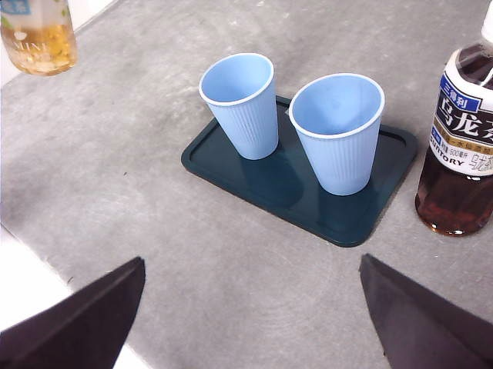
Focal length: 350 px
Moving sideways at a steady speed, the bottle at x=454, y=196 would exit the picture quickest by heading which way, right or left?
Right.
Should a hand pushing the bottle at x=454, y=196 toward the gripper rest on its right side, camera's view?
Yes.
